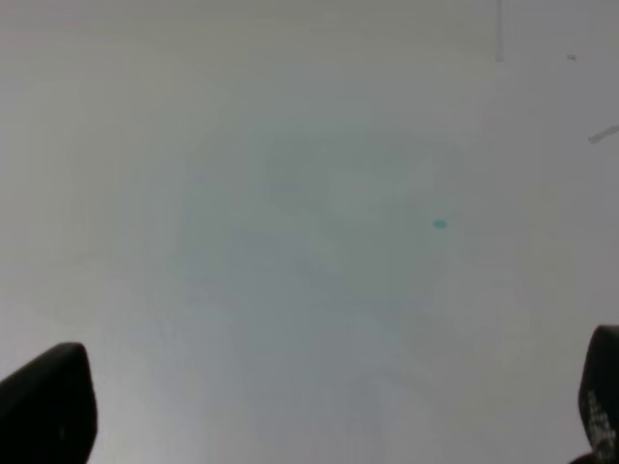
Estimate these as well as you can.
What's the distance from my viewpoint to pixel (454,93)?
Somewhere near 491 mm.
Tell me if pixel (487,221) is farther away than pixel (527,91).
No.
How much further from the lens than pixel (518,395) is pixel (296,44)?
165 mm.
